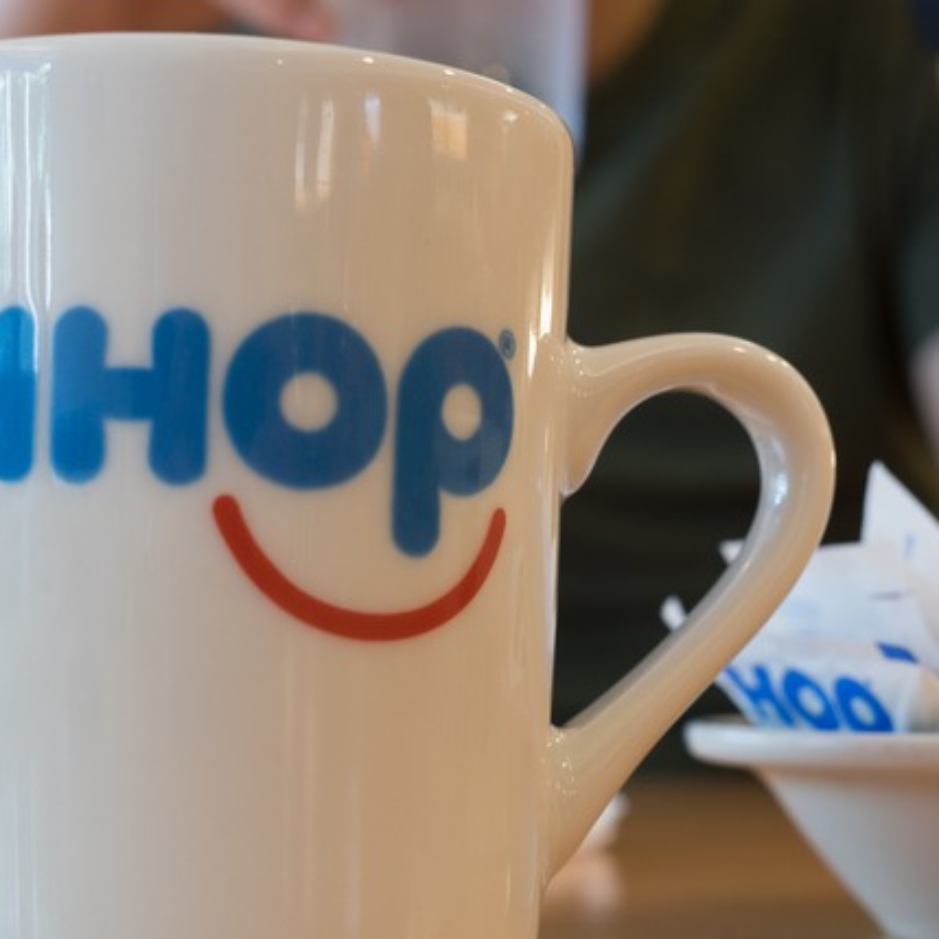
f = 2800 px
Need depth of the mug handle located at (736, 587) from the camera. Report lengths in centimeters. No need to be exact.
38 centimeters
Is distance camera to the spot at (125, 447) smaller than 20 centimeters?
no
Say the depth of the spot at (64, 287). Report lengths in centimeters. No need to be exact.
33 centimeters
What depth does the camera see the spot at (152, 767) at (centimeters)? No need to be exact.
33 centimeters
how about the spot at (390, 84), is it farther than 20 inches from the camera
no
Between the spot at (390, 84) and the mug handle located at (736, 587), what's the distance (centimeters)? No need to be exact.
9 centimeters
